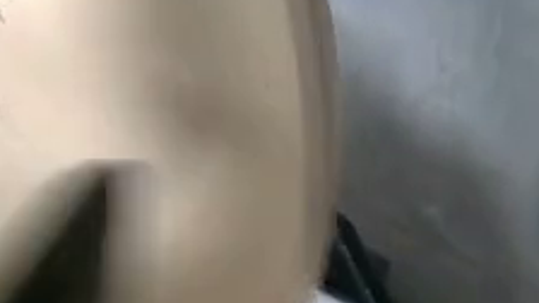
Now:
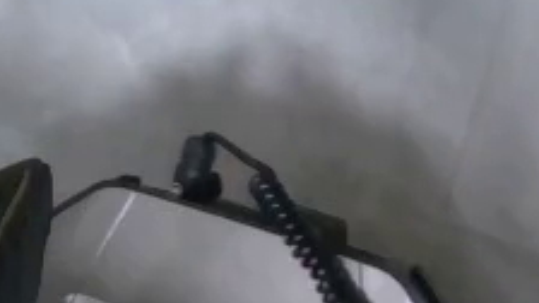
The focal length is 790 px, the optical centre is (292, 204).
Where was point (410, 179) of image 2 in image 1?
[464, 218]
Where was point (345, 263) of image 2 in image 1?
out of view
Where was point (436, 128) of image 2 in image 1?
[503, 167]
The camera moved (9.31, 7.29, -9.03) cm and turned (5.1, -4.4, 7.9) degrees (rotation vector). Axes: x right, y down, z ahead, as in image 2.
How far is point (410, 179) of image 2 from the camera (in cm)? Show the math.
In image 1: (464, 218)
Lens distortion: small
With the camera's turn undone = (464, 218) rotated by (-5.1, 4.4, -7.9) degrees = (535, 261)
Disparity in x = 535 - 410 = 125 px
Pixels from centre = 535 - 292 = 243 px
Depth = (focal length * move right - pixels from centre * move ahead) / disparity = (790 * 9.31 - 243 * (-9.03)) / 125 = (7354.9 - (-2194.29)) / 125 = 9549.19 / 125 = 76.4 cm
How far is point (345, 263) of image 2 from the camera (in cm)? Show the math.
In image 1: out of view, so can't triangulate
Estimated depth: about 52.9 cm
